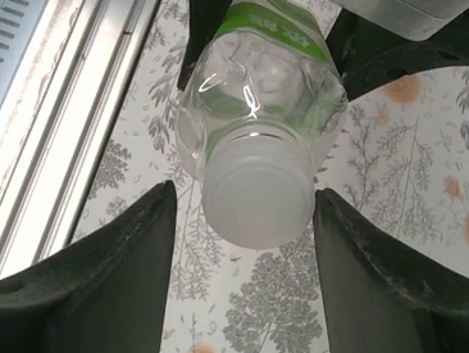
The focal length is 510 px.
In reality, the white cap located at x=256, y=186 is 3.1 centimeters wide.
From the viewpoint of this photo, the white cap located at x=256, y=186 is 13.9 centimeters away.
